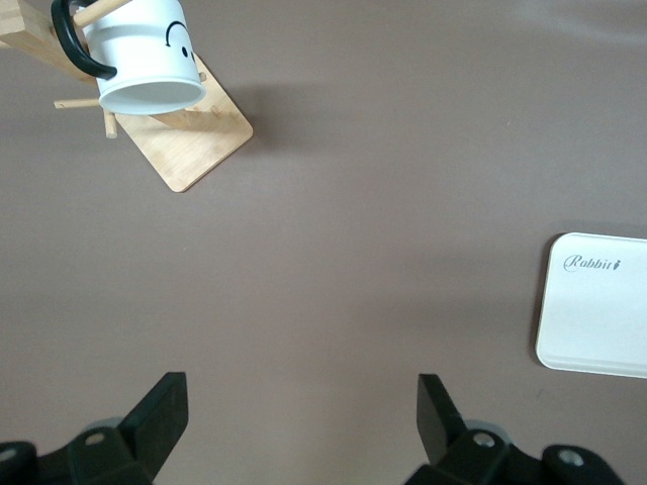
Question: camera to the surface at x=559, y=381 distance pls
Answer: approximately 63.6 cm

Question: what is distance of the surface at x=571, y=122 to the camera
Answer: approximately 60.0 cm

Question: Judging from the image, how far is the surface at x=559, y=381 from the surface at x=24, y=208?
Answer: approximately 91.6 cm

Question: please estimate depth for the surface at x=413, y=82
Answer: approximately 59.9 cm

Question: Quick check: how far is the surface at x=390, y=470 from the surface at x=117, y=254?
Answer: approximately 58.0 cm

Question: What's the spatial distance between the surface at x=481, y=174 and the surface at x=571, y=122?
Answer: approximately 15.8 cm

